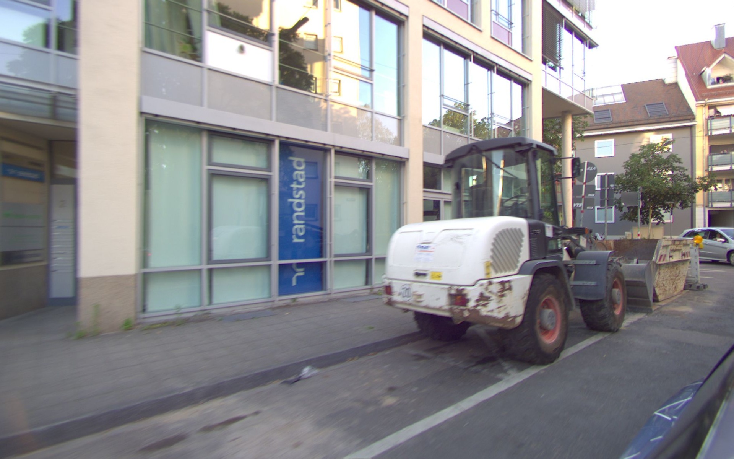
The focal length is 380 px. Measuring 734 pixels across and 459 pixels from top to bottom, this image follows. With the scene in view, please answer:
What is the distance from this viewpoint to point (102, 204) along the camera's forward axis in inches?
207

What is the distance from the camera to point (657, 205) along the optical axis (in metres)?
29.8

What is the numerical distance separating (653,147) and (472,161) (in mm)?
30317

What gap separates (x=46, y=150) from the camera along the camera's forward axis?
269 inches

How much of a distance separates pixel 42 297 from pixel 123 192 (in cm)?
312

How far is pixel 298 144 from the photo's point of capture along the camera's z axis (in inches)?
301

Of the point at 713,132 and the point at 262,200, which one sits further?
the point at 713,132

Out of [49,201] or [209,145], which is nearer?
[209,145]

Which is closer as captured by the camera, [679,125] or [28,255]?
[28,255]

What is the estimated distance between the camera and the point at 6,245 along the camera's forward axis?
19.4 feet

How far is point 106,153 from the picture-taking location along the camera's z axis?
528 cm

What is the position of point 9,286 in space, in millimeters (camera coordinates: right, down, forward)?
(-5582, 932, 6007)

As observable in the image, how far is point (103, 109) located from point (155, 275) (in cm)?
244

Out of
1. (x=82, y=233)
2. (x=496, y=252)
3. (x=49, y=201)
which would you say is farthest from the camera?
(x=49, y=201)

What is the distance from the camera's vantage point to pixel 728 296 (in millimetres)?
8217

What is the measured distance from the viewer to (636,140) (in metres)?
33.2

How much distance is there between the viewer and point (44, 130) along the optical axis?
6255mm

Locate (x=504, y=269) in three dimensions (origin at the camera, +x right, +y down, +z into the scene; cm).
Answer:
(150, 45, 400)

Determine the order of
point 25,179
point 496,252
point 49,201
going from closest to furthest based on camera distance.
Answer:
1. point 496,252
2. point 25,179
3. point 49,201

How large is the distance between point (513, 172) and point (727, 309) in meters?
5.67

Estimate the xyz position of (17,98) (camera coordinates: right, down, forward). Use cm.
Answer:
(-537, -189, 591)

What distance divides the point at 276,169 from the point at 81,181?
296cm

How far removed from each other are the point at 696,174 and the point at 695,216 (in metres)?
3.30
